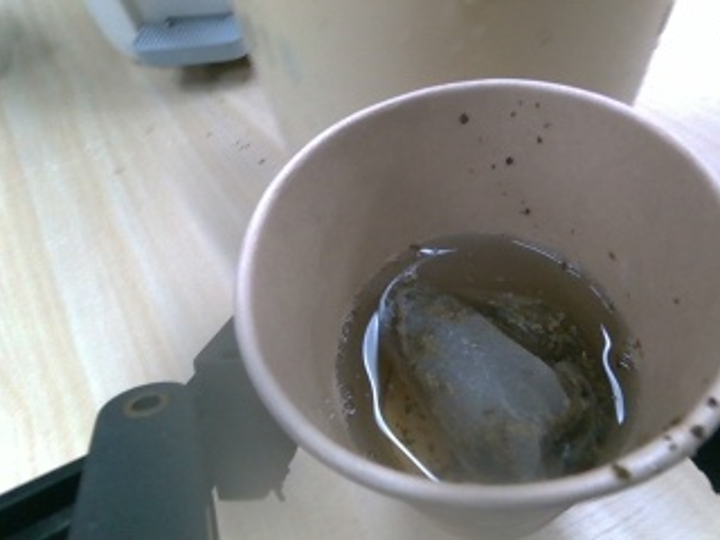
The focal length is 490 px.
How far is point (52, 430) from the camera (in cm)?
17.1
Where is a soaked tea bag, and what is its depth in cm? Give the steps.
Pixel: (496, 401)
Endpoints: (426, 410), (523, 346)
Size in the image = √((523 − 426)² + (410 − 346)²) = 116 px
Physical size ≈ 2.2 cm
Distance = focal length × physical size ÷ size in the image = 490 × 2.2 ÷ 116 = 9.3 cm
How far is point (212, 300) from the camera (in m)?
0.203
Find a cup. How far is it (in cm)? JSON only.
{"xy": [469, 151], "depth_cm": 9.7}
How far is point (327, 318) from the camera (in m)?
0.093
